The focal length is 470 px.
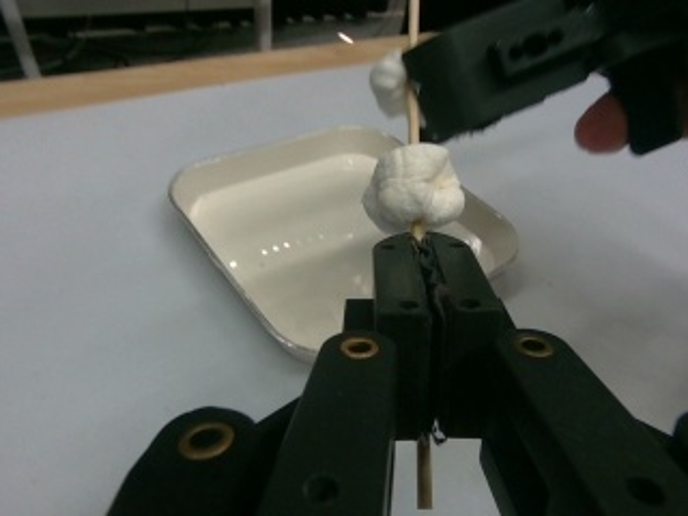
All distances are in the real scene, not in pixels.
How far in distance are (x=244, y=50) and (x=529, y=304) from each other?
1863 millimetres

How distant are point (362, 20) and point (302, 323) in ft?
7.79

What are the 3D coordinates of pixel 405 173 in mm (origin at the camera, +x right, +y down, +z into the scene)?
(16, -22, 117)

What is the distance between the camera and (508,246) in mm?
251

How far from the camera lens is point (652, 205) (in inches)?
12.78

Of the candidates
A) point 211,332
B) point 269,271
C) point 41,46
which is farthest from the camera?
point 41,46

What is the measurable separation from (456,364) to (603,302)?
0.691 ft

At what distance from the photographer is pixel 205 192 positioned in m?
0.27

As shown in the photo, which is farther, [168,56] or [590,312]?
[168,56]

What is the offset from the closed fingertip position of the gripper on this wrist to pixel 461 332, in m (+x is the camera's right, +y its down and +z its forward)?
(0.002, 0.006, -0.035)

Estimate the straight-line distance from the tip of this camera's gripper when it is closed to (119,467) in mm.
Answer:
126

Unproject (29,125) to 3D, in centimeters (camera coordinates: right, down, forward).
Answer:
(-19.9, -8.4, 30.5)

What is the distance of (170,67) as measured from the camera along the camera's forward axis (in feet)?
1.41

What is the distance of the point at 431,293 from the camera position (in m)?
0.09

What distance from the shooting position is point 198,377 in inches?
7.51

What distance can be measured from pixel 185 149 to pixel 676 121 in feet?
0.87

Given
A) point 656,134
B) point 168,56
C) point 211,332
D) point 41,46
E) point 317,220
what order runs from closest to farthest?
point 656,134 < point 211,332 < point 317,220 < point 41,46 < point 168,56

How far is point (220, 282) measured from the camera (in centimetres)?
22.8

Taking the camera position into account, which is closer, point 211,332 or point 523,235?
point 211,332

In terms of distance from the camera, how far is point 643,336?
9.17 inches

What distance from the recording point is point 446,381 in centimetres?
7.9

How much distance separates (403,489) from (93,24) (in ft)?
5.95

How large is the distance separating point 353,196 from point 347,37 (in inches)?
80.97

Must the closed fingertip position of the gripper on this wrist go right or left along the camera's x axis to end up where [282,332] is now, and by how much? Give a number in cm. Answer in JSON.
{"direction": "left", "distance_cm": 4.4}

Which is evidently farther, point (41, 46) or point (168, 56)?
point (168, 56)

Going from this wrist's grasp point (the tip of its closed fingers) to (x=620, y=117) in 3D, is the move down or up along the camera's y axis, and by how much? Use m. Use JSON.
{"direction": "up", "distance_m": 0.050}

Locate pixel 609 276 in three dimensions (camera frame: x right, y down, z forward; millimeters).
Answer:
(156, 11, 264)
